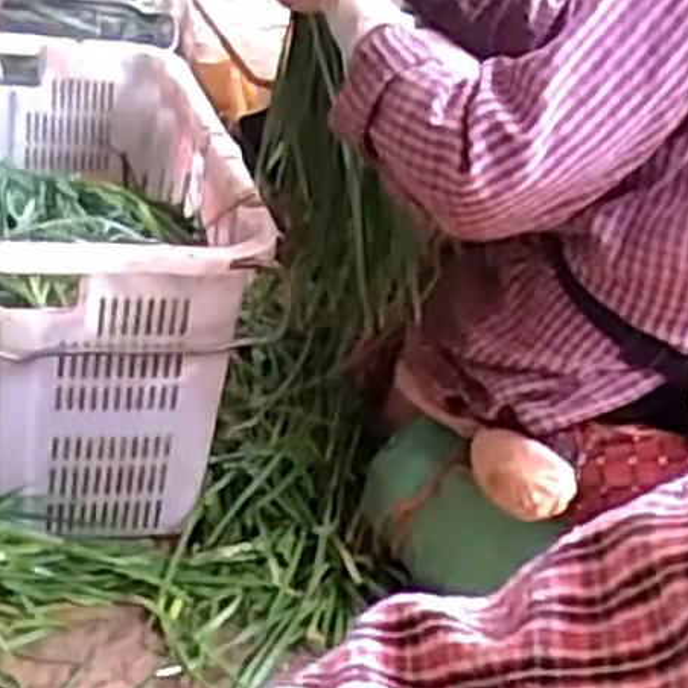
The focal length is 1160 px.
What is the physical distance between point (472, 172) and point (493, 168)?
1.5 centimetres

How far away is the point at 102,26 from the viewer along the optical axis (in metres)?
1.444

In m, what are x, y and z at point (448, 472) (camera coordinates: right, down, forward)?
(0.093, 0.117, 1.073)

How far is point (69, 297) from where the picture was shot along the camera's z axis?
0.996 meters

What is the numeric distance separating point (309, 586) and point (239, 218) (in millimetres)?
351

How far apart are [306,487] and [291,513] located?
34 millimetres

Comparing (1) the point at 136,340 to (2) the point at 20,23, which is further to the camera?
(2) the point at 20,23

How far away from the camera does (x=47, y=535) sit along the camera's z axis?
1043 millimetres

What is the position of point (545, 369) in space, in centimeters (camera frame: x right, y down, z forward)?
(17.0, 2.1, 100.8)

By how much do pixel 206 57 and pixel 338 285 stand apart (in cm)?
69.3

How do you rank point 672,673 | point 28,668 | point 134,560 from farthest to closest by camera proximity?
point 134,560 → point 28,668 → point 672,673

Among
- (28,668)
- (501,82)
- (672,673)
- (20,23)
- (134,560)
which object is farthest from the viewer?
(20,23)

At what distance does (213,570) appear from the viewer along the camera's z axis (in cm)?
109.4

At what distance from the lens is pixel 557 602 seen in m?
0.311

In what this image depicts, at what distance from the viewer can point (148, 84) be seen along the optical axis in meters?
1.414

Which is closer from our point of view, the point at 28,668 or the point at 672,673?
the point at 672,673

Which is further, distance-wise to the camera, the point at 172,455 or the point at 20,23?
the point at 20,23

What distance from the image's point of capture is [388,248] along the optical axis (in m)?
1.097

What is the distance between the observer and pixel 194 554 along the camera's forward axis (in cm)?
110.4

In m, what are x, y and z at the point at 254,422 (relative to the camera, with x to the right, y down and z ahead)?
(-0.093, 0.081, 1.202)

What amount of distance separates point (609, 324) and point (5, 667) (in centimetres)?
58.1

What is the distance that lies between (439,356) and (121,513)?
336 millimetres

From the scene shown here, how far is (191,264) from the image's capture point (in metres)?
0.960
